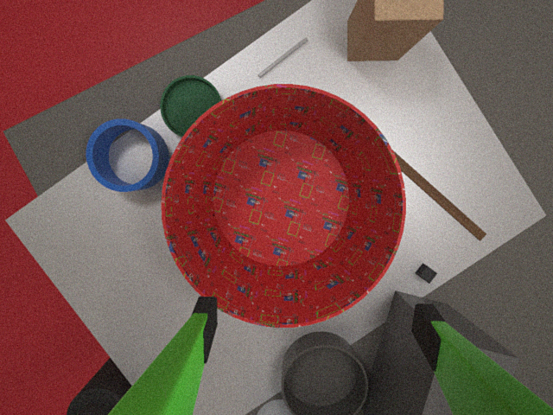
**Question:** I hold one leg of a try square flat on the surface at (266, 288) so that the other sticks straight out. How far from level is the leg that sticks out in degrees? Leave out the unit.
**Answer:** 11

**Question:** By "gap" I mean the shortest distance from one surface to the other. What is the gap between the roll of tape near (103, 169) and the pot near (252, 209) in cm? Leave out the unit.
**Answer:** 6

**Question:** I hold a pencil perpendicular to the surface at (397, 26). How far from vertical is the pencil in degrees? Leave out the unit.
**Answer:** 90

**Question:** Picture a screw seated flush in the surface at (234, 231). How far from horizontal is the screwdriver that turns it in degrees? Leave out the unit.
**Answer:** 90

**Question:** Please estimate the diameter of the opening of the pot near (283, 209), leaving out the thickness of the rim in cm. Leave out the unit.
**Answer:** 24

